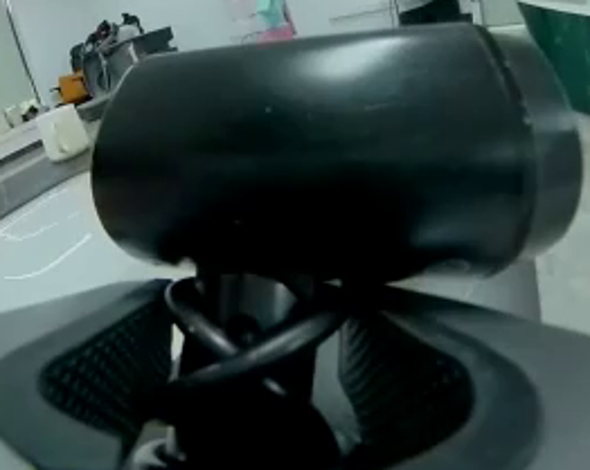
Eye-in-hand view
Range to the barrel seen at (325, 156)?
0.070m
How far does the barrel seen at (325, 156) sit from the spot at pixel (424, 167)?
0.021m
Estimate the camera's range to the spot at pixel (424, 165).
0.069m
